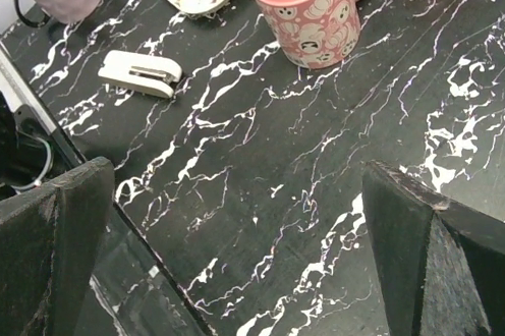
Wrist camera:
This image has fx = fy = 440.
The width of the white clip at (141, 72) is 0.043 m.
Measured from the camera, the white clip at (141, 72) is 0.517 m away.
